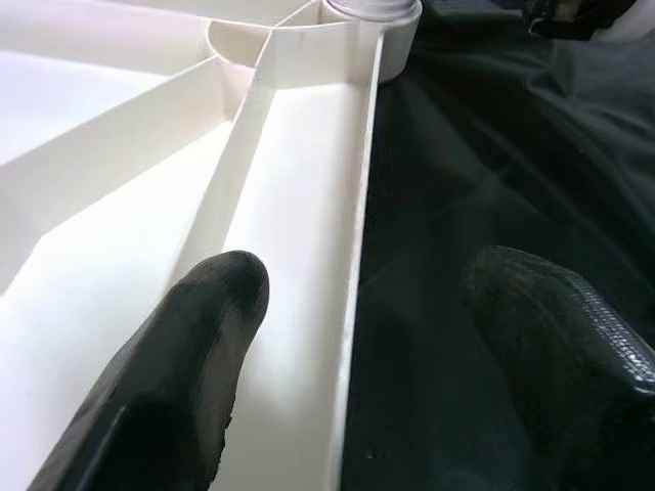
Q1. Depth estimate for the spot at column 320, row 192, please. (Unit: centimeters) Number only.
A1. 18.9

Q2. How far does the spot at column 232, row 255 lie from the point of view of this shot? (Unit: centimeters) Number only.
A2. 9.4

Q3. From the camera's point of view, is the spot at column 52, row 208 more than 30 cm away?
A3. No.

